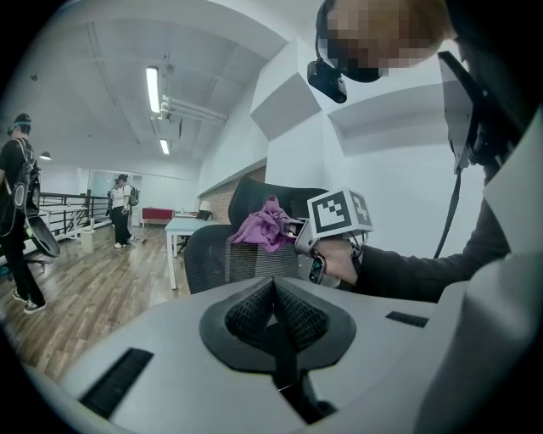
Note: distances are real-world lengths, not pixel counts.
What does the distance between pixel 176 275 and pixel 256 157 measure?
194.7cm

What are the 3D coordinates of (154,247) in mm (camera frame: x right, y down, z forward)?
(-2652, 752, 2250)

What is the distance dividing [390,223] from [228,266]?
0.58 metres

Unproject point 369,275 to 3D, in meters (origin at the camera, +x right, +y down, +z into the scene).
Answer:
(0.145, 0.090, 0.153)

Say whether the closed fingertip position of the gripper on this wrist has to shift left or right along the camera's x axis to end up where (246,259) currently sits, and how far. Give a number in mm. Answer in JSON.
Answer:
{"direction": "left", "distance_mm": 64}

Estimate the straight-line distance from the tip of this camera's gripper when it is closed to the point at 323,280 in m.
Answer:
0.13

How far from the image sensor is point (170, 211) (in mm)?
3990

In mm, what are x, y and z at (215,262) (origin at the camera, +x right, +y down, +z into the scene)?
(-117, 99, 243)

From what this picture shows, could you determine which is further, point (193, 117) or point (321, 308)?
point (193, 117)

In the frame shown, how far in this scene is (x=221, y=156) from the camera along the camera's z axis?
2.00 metres

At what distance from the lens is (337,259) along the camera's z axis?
0.18 m

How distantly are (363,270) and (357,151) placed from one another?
0.60 metres

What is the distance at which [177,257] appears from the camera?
210.8 centimetres

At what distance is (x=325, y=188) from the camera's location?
18.13 inches

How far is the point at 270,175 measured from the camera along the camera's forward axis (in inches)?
29.62

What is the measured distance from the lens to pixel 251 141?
1.15 m

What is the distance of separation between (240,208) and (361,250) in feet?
0.78

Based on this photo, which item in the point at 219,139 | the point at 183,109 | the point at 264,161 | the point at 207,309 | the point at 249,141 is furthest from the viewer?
the point at 219,139

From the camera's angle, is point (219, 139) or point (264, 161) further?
point (219, 139)

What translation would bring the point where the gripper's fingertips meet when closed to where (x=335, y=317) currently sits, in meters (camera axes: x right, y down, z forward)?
(0.025, 0.000, -0.058)

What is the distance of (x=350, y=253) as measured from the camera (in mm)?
172

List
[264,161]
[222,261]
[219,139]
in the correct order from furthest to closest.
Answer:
[219,139]
[264,161]
[222,261]

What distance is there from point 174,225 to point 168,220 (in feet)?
12.43

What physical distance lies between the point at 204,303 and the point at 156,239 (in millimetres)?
4206

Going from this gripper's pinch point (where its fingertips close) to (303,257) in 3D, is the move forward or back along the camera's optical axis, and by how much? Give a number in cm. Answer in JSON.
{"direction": "forward", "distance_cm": 10.5}

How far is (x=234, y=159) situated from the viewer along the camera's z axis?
147.4 centimetres

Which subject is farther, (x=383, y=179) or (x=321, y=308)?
(x=383, y=179)
